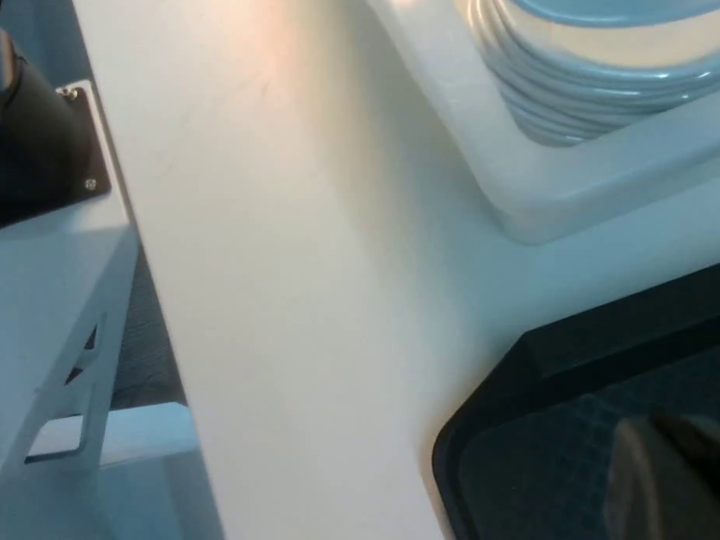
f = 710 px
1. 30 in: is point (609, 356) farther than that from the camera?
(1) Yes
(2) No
2
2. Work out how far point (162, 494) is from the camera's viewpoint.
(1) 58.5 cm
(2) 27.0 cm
1
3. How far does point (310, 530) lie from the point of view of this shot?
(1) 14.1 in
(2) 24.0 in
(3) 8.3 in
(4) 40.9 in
1
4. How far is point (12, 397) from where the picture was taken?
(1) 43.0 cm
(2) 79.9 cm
1
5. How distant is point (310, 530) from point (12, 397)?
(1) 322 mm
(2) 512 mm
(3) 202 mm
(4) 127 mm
3
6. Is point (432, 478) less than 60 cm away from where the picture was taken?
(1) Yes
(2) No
1
